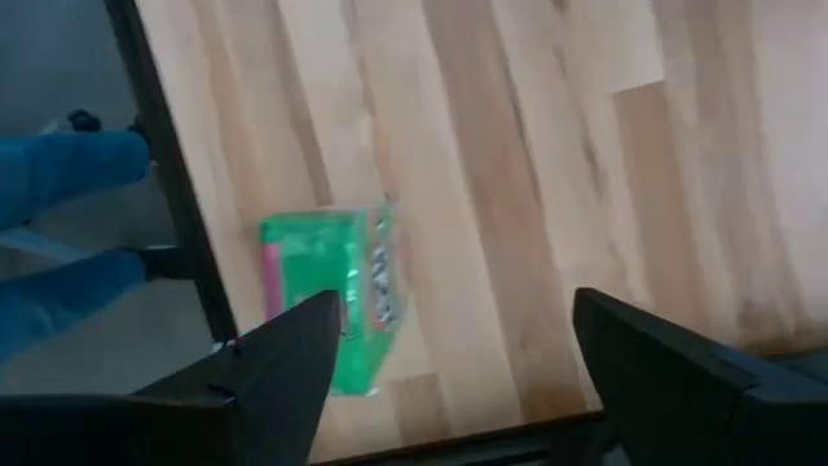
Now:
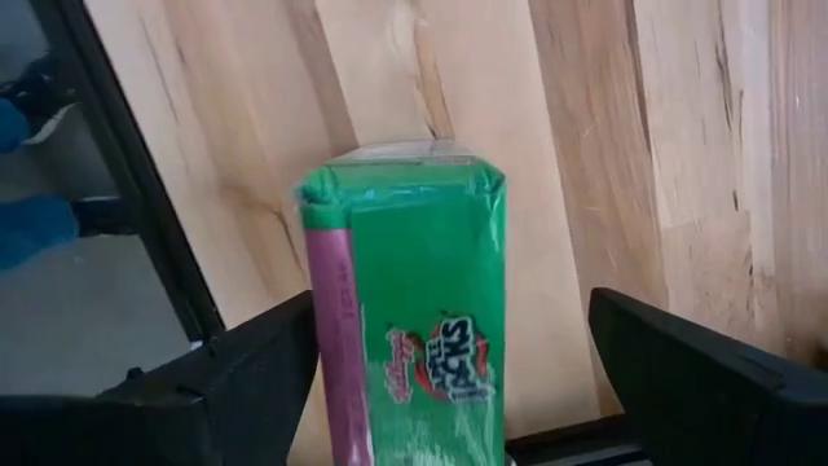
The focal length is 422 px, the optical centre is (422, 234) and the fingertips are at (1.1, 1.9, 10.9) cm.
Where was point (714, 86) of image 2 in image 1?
[584, 163]
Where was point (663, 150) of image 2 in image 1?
[552, 211]
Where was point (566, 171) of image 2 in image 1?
[480, 222]
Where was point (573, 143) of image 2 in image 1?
[486, 204]
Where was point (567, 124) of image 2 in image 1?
[479, 190]
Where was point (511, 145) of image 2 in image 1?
[439, 205]
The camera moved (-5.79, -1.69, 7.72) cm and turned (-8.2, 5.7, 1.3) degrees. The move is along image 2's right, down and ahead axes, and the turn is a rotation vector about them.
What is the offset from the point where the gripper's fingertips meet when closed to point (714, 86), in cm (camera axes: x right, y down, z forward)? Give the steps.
In image 1: (584, 163)
Lens distortion: small
With the camera's turn undone = (584, 163) rotated by (8.2, -5.7, -1.3) degrees = (540, 99)
Shift in x = 540 − 714 = -174 px
Pixels from centre = 540 − 422 = 118 px
Depth = (focal length × move right − pixels from centre × move ahead) ÷ shift = (422 × (-5.79) − 118 × 7.72) ÷ (-174) = (-2443.38 − 910.96) ÷ (-174) = -3354.34 ÷ (-174) = 19.3 cm
Right of the camera ≈ 13.6 cm
Down from the camera ≈ -6.9 cm
Offset = (right, down, depth) − fingertips = (13.6, -6.9, 19.3) − (1.1, 1.9, 10.9) = (12.5, -8.8, 8.4) cm
Would the fingertips close on that exact spot? no
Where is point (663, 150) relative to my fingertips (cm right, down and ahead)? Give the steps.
In image 1: (552, 211)
Lens distortion: small
With the camera's turn undone = (552, 211) rotated by (8.2, -5.7, -1.3) degrees = (508, 148)
Shift in x = 508 − 663 = -155 px
Pixels from centre = 508 − 422 = 86 px
Depth = (focal length × move right − pixels from centre × move ahead) ÷ shift = (422 × (-5.79) − 86 × 7.72) ÷ (-155) = (-2443.38 − 663.92) ÷ (-155) = -3107.3 ÷ (-155) = 20.0 cm
Right of the camera = (x − centre x) × depth ÷ focal length = (663 − 422) × 20.0 ÷ 422 = 11.4 cm
Down from the camera = (y − centre y) × depth ÷ focal length = (150 − 234) × 20.0 ÷ 422 = -4.0 cm
Offset = (right, down, depth) − fingertips = (11.4, -4.0, 20.0) − (1.1, 1.9, 10.9) = (10.3, -5.9, 9.1) cm
Would the fingertips close on that exact spot? no
